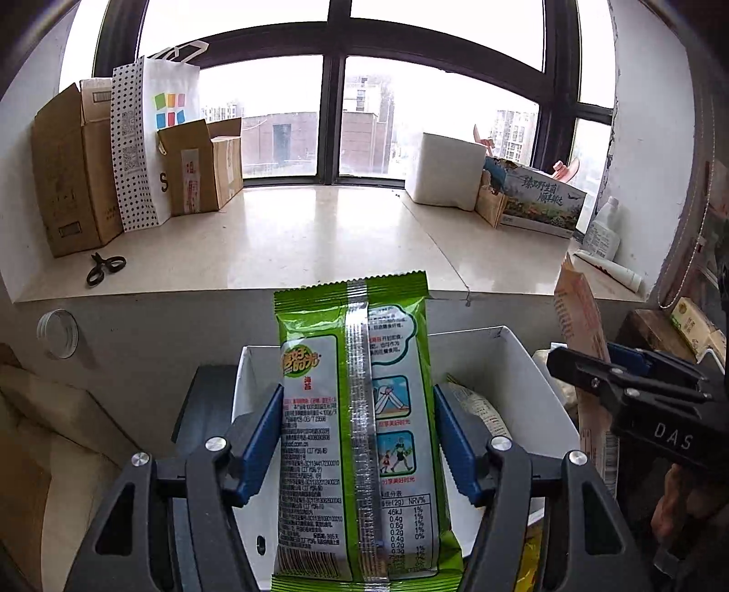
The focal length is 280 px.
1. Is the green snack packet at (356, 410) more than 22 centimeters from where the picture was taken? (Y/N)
N
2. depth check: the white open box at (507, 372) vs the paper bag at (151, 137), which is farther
the paper bag
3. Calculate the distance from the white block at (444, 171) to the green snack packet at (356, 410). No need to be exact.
64 centimeters
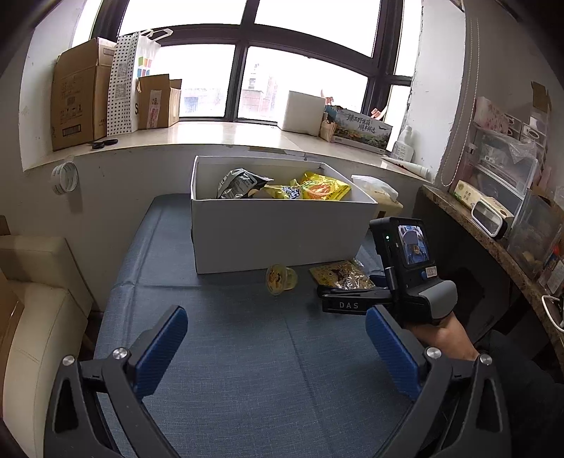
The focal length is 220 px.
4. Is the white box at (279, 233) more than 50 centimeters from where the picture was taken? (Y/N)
N
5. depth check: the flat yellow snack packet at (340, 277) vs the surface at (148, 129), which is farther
the surface at (148, 129)
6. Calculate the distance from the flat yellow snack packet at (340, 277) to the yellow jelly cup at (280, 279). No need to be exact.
10 centimeters
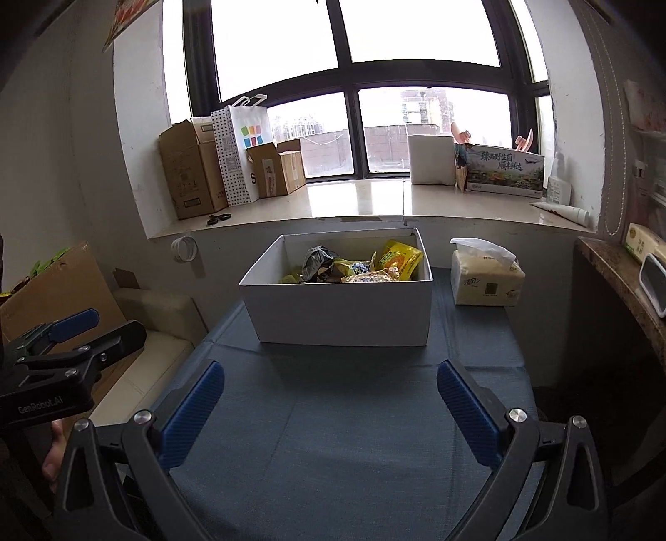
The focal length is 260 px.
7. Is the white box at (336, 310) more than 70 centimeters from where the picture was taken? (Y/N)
N
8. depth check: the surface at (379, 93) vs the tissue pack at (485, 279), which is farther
the surface at (379, 93)
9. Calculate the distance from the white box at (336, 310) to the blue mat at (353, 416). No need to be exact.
15 centimeters
